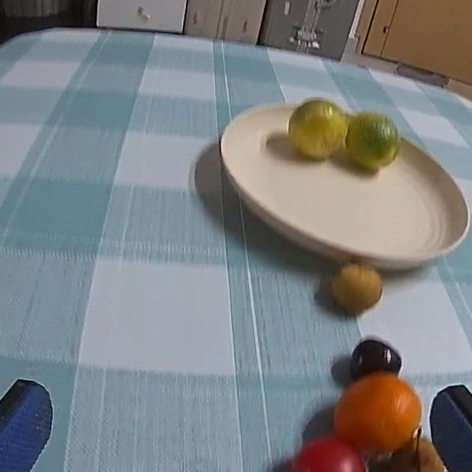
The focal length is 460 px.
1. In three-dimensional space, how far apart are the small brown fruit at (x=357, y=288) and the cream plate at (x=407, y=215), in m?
About 0.138 m
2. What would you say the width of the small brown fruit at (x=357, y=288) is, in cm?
About 3.2 cm
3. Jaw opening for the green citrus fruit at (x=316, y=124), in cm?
About 5.5 cm
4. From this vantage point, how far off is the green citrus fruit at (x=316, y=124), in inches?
About 15.1 in
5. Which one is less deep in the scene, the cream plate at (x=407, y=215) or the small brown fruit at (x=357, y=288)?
The small brown fruit
